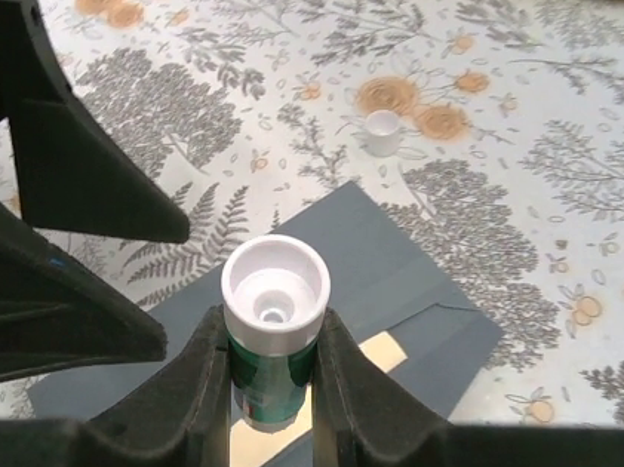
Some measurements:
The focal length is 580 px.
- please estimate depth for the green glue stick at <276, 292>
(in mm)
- Close to 106 mm.
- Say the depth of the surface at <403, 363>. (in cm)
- Somewhere near 28.8 cm.
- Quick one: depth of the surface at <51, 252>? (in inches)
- Roughly 6.8 in from the viewpoint.
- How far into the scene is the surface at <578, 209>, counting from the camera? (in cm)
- 32.3 cm or so.
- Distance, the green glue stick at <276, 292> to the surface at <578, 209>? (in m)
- 0.266 m
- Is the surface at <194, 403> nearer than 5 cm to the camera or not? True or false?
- False.
